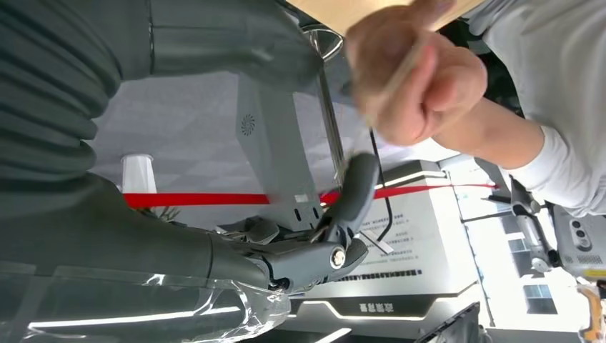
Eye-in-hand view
Between pixel x=159, y=81 and pixel x=301, y=228, which is at greater depth?
(1) pixel x=301, y=228
(2) pixel x=159, y=81
-> (2)
In this image, which is closer: pixel x=201, y=80 or pixel x=344, y=87?
(1) pixel x=344, y=87
(2) pixel x=201, y=80
-> (2)
Pixel x=201, y=80 to pixel x=344, y=87, how far?
(1) 1.1 meters
(2) 0.5 meters
(3) 5.2 meters
(4) 2.4 meters
-> (1)
how far pixel x=159, y=81 from pixel x=301, y=228
(1) 2.1 meters
(2) 4.9 meters
(3) 3.2 meters
(4) 1.3 meters
-> (4)
Distance of pixel x=529, y=211 from the lens?
(1) 1.7 meters
(2) 0.9 meters
-> (1)
